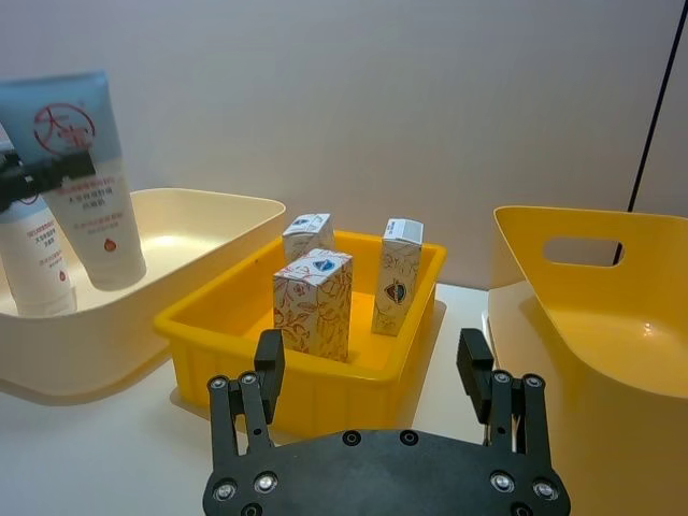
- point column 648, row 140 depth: 40.7 cm
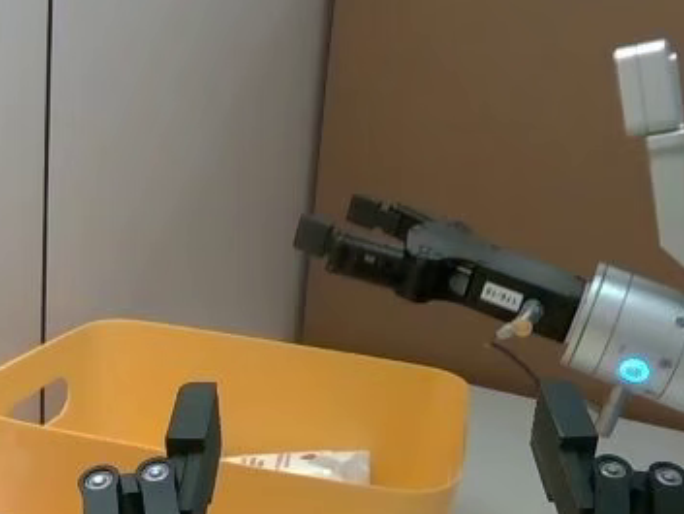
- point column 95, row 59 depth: 57.0 cm
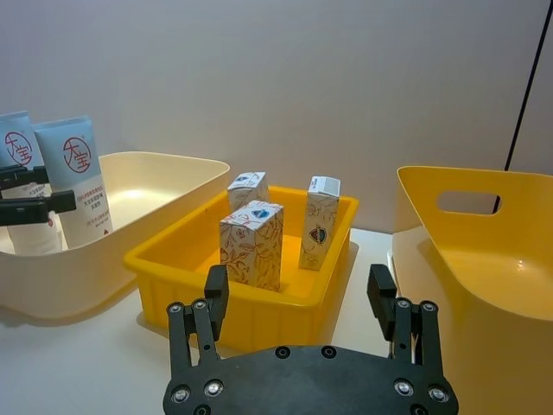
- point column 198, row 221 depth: 39.5 cm
